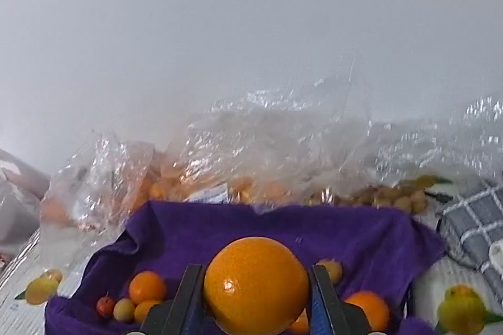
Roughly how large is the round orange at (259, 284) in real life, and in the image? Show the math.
Real size ≈ 3.2 cm
Edge pixels: (212, 316), (297, 260)
Apparent size = √((297 − 212)² + (316 − 260)²) = 102 px
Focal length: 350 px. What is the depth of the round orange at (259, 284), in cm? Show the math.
Distance from the camera = focal length × real size / apparent size = 350 × 3.2 / 102 = 11.0 cm
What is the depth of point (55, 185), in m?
0.481
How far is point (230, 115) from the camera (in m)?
0.457
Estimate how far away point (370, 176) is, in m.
0.353
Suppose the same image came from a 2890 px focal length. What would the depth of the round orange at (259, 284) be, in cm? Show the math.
Distance from the camera = focal length × real size / apparent size = 2890 × 3.2 / 102 = 90.7 cm
